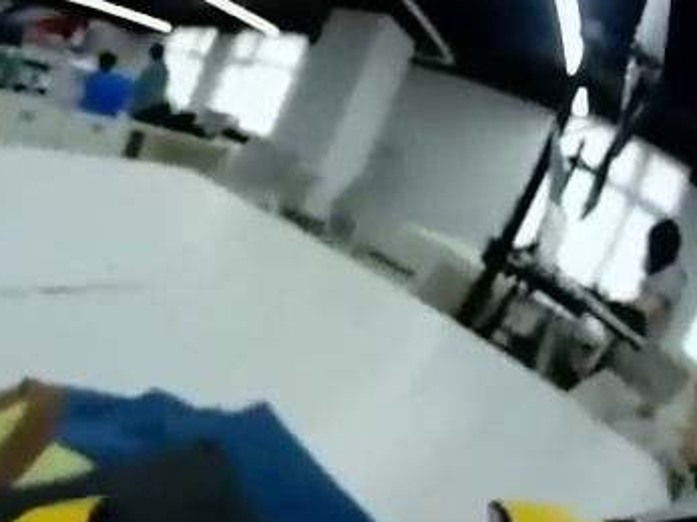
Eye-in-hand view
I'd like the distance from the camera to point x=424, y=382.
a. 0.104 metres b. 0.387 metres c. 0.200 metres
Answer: b. 0.387 metres
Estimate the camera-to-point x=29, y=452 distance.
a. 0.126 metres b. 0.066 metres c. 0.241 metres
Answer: a. 0.126 metres
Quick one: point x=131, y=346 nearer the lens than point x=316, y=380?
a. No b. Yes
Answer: b. Yes
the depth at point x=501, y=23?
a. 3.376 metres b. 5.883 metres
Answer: a. 3.376 metres
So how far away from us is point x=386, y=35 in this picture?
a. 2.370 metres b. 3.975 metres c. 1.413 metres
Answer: b. 3.975 metres
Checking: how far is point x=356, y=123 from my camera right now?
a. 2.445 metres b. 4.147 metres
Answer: b. 4.147 metres
